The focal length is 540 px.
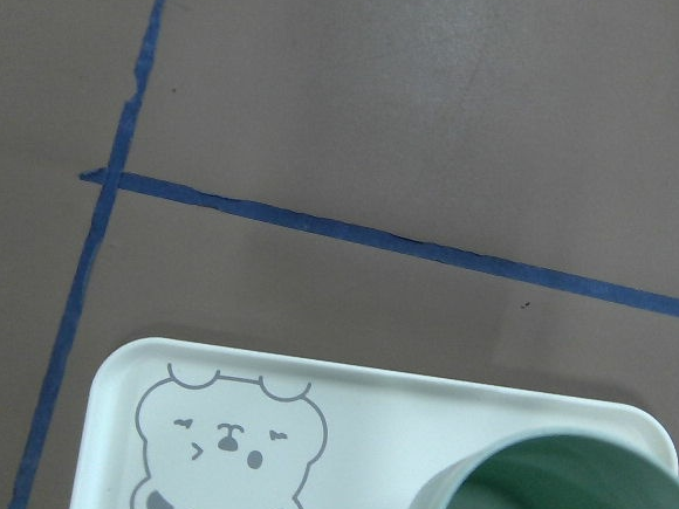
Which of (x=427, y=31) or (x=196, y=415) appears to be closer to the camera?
(x=196, y=415)

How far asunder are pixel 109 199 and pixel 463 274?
0.202 meters

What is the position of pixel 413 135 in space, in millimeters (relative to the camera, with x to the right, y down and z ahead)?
(42, -68, 307)

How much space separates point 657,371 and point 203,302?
0.252 meters

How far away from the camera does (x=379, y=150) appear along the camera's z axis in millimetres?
307

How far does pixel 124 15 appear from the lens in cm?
31.9

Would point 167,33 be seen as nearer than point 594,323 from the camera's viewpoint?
No

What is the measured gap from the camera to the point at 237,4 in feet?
1.042

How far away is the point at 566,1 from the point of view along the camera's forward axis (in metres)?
0.313

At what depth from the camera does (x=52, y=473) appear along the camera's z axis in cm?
29.3

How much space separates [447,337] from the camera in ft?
0.968

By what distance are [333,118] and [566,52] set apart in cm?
14.0

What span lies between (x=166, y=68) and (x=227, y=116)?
0.149 feet

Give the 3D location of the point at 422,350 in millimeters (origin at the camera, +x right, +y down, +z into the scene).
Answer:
(45, 53, 294)

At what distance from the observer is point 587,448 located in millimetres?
191

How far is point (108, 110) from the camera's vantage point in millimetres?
313

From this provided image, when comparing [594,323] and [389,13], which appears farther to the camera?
[389,13]

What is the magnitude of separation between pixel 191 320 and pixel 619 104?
271mm

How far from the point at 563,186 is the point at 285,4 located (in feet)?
0.628

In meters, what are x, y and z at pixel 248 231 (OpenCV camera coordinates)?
(-0.051, -0.013, 0.304)

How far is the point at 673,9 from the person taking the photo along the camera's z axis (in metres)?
0.311
